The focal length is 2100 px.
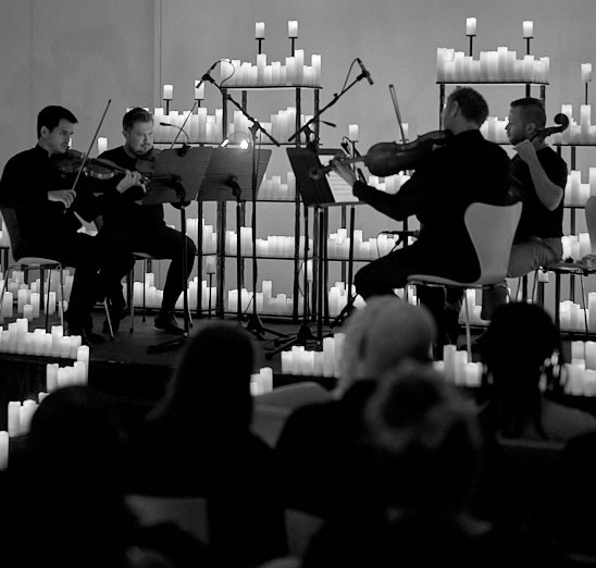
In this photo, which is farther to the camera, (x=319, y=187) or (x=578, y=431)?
(x=319, y=187)

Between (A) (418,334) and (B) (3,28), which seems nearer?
(A) (418,334)

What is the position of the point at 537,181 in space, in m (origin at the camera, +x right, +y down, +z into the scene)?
(1.28, -0.55, 11.17)

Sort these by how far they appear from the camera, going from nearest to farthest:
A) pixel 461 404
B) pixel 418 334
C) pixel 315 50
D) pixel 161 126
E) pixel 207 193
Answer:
pixel 461 404 → pixel 418 334 → pixel 207 193 → pixel 161 126 → pixel 315 50

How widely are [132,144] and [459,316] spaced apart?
7.37 ft

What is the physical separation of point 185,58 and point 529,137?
627cm

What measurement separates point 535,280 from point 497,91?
3861 millimetres

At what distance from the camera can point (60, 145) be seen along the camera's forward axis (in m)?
12.2

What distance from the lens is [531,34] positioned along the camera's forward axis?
534 inches

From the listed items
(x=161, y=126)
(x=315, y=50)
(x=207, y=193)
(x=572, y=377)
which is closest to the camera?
(x=572, y=377)

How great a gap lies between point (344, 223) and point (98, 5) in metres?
4.77

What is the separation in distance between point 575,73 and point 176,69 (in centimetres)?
370

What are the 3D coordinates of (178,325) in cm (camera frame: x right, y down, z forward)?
(-77, 27, 1350)

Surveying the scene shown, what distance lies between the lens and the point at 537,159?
37.0ft

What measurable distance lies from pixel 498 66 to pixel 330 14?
4.05m

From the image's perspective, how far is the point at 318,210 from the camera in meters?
11.6

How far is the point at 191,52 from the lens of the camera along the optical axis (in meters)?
17.2

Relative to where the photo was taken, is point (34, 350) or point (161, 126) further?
point (161, 126)

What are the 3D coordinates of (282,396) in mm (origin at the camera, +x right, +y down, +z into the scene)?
(-43, 305, 5681)

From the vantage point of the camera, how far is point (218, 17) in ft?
56.0

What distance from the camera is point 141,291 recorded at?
14.2 m

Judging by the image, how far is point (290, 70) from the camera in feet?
42.3

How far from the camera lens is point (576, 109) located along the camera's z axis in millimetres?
15292
